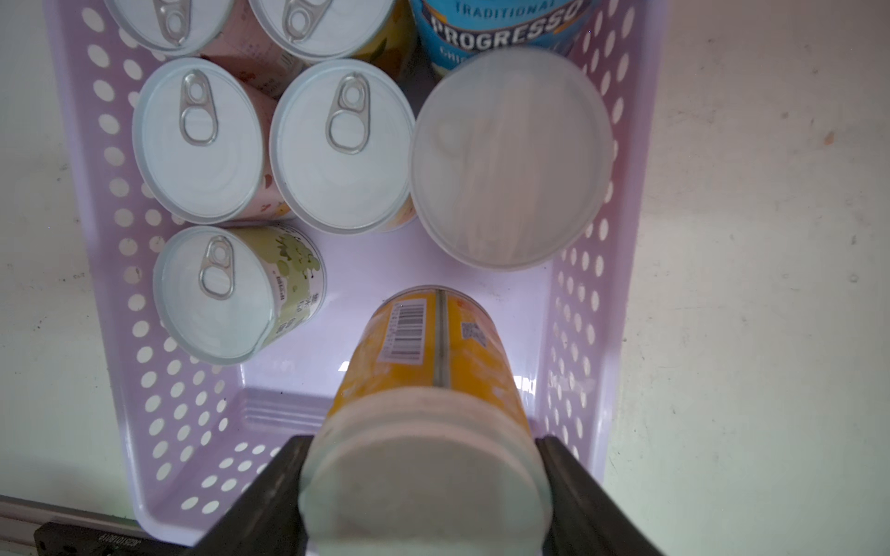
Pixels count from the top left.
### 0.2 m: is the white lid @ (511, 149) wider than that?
nope

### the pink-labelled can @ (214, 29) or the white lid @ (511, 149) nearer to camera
the white lid

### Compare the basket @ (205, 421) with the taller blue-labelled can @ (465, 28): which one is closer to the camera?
the taller blue-labelled can

